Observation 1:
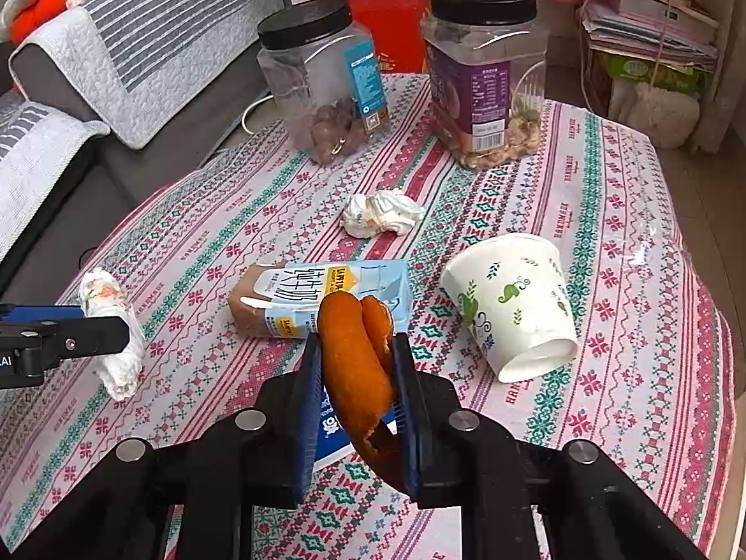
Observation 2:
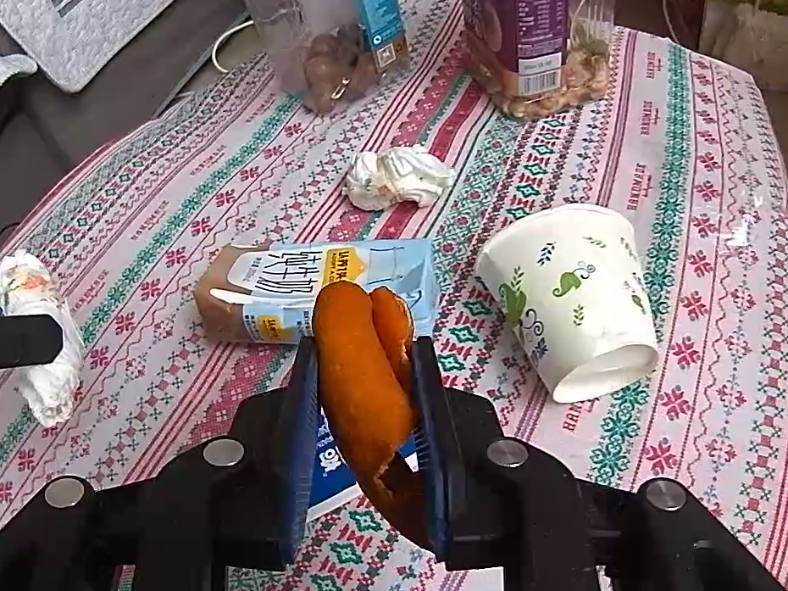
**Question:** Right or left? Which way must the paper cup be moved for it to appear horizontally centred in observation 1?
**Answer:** left

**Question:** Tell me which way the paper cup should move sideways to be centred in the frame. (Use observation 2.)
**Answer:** left

